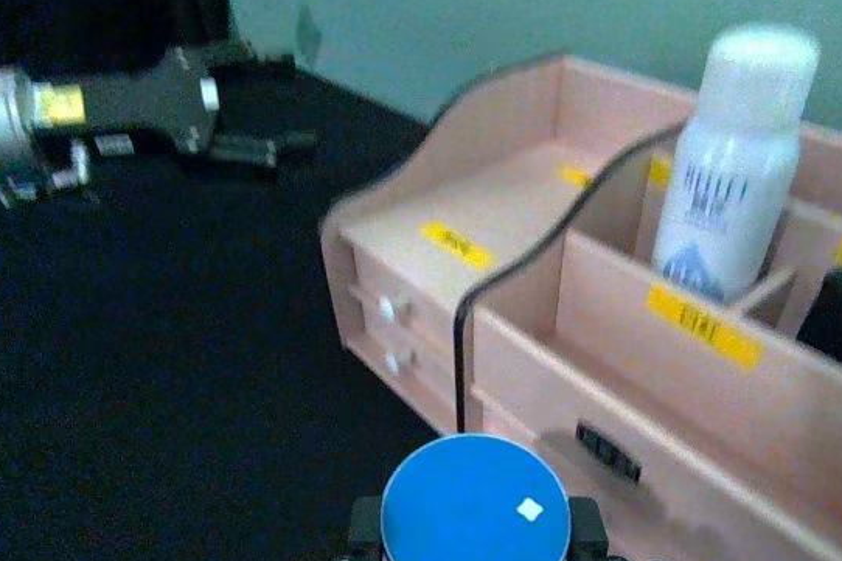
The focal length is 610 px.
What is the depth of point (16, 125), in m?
0.320
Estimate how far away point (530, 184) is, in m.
0.368
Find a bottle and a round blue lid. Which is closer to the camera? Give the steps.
Bottle: pixel (738, 145), depth ≈ 21.7 cm
Round blue lid: pixel (476, 518), depth ≈ 15.0 cm
Compare the depths: 15.0 < 21.7
Closer: round blue lid
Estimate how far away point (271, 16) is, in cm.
83.1
